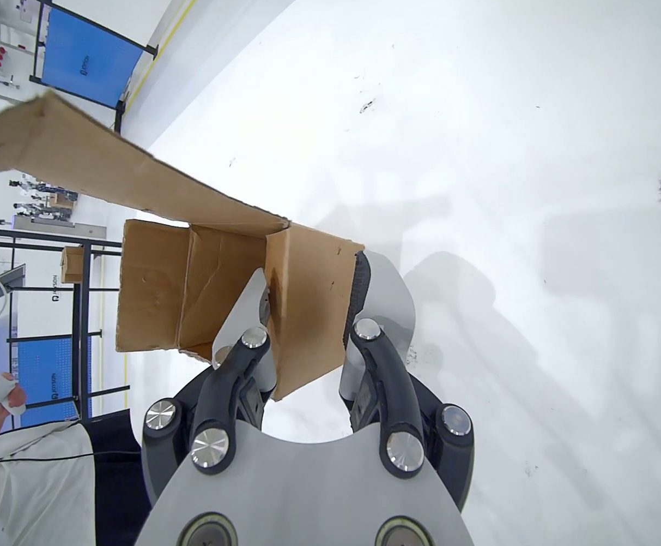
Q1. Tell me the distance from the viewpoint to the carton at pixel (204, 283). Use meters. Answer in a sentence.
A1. Along the camera's viewing axis, the carton at pixel (204, 283) is 0.164 m out.

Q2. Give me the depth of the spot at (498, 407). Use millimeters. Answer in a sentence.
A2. From the lens, the spot at (498, 407) is about 129 mm away.

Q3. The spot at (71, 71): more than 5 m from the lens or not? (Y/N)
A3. N.

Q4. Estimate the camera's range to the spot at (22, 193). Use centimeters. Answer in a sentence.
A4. In camera coordinates, the spot at (22, 193) has a depth of 279.7 cm.

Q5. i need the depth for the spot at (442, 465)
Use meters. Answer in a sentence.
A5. From where the picture was taken, the spot at (442, 465) is about 0.060 m away.

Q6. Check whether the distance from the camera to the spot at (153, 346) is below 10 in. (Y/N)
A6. Y.

